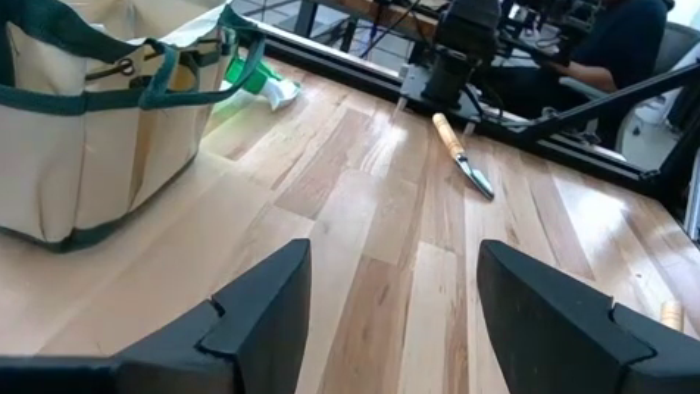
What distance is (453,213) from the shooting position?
19.42 inches

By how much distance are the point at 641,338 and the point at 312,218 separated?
1.158ft

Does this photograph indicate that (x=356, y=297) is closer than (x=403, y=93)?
Yes

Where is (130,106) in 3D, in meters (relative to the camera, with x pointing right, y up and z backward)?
(-0.120, 0.050, -0.260)

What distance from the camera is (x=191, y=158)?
42.3 centimetres

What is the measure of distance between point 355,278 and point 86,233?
0.18 metres

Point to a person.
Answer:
[615, 22]

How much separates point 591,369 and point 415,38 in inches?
67.88

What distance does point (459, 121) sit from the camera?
723 mm

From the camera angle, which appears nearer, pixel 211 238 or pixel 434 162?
pixel 211 238

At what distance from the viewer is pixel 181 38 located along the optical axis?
0.28 metres

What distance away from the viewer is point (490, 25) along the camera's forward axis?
651mm

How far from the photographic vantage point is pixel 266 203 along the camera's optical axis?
407 millimetres

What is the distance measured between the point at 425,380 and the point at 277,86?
0.40 metres

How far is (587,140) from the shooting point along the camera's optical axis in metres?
0.81

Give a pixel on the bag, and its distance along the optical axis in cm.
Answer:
[71,81], 23.2 cm

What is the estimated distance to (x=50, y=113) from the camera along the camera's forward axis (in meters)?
0.23

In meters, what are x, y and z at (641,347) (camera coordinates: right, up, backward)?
(0.037, -0.019, -0.060)

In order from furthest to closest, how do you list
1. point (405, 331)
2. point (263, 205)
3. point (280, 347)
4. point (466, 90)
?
point (466, 90)
point (263, 205)
point (405, 331)
point (280, 347)
